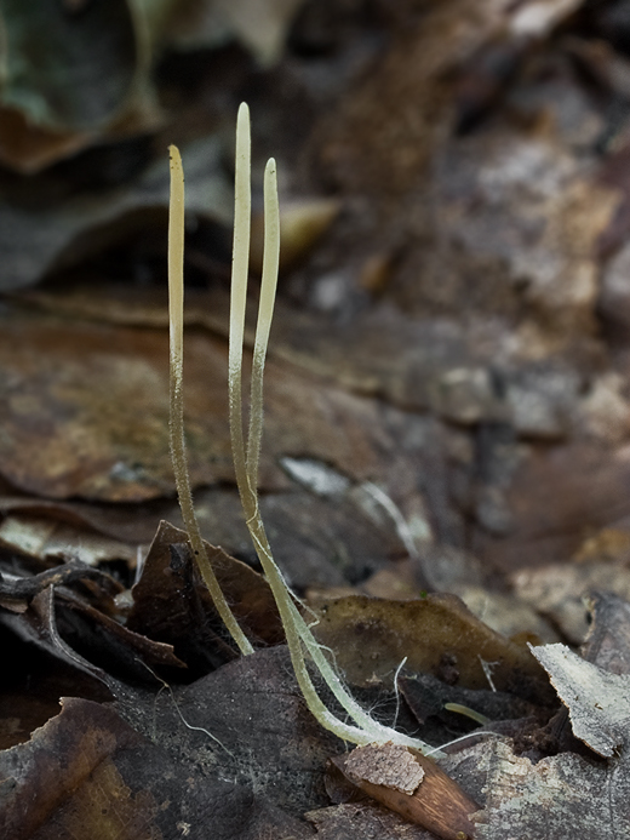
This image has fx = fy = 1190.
What distance is the decaying leaf at pixel <422, 644> from the camera at?
(A) 2.8 cm
(B) 12.3 cm
(C) 26.0 cm
(D) 5.9 cm
B

